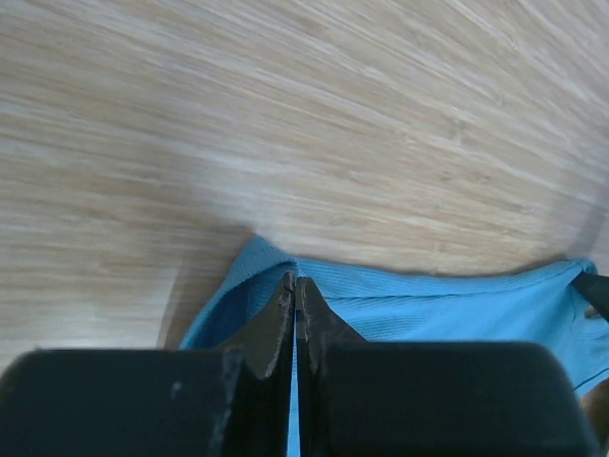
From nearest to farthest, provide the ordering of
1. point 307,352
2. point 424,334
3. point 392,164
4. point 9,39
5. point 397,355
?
point 397,355 → point 307,352 → point 9,39 → point 392,164 → point 424,334

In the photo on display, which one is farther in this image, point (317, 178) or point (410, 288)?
point (410, 288)

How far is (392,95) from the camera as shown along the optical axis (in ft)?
0.60

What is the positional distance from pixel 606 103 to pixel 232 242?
11.75 inches

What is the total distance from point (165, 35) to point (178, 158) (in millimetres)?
40

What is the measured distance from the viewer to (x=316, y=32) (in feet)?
0.51

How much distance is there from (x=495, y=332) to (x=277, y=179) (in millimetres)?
215

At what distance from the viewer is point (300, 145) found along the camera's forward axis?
16.6cm

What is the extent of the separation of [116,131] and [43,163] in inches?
0.92

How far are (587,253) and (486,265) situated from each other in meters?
0.15

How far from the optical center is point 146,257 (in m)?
0.14

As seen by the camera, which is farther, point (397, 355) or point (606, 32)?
point (606, 32)

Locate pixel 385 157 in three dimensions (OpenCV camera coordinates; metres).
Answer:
(0.039, -0.034, 0.192)

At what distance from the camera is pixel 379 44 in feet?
0.56

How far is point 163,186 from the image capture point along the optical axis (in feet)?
0.46

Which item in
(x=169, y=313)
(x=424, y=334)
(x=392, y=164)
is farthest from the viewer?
(x=424, y=334)

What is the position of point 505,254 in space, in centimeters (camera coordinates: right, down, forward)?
(14.0, 1.8, 27.6)

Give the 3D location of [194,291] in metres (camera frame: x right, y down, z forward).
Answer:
(-0.044, 0.025, 0.159)

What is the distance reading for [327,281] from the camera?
19.2 centimetres

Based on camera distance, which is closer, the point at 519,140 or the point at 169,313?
the point at 169,313

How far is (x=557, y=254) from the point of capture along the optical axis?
31.9 cm

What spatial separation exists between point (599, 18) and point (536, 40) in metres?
0.07

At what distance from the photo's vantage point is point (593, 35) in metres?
0.26
